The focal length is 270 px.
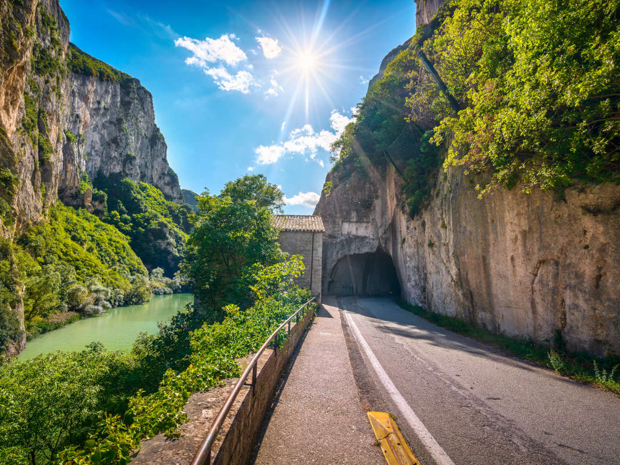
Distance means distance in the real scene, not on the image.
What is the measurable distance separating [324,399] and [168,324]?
25921 mm

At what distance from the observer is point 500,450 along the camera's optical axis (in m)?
3.07

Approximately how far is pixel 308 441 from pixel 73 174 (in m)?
59.1

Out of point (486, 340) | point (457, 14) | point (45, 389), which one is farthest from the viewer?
point (457, 14)

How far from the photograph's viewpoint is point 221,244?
13116mm

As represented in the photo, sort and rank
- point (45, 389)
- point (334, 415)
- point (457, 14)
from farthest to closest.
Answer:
1. point (457, 14)
2. point (45, 389)
3. point (334, 415)

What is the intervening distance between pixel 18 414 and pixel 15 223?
22993 mm

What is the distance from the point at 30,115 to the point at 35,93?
3.71m

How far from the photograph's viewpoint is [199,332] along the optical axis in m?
7.14

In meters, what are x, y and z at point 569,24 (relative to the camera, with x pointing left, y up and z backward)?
(-5.51, 4.43, -6.07)

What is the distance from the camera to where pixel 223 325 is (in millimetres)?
6867

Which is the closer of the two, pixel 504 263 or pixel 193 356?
pixel 193 356

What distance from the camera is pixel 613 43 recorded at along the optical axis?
17.0 ft

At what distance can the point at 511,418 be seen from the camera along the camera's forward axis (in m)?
3.82

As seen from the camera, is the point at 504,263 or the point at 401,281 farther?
the point at 401,281

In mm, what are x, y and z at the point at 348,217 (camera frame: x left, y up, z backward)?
(-3963, 1581, -28460)

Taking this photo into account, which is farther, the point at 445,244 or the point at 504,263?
the point at 445,244

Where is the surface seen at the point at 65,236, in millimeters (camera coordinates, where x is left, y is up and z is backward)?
(32478, -599, -34625)

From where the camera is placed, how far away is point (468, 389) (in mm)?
4770

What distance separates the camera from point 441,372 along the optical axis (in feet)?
18.2

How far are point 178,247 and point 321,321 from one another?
6439 centimetres

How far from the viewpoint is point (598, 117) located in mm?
6563

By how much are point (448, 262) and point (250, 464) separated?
12.8 m
